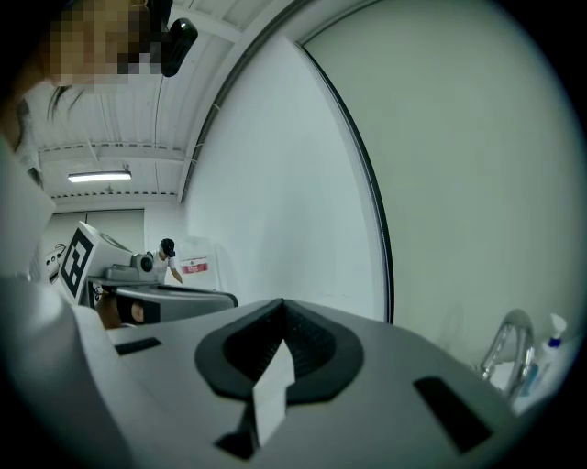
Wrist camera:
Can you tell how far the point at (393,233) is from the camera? The depth is 357mm.
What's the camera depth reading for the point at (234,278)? It's roughly 786mm from the lens.
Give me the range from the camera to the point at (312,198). 381mm, roughly.
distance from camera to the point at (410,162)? About 306mm.
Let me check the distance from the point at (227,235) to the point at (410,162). My estimate is 930mm.
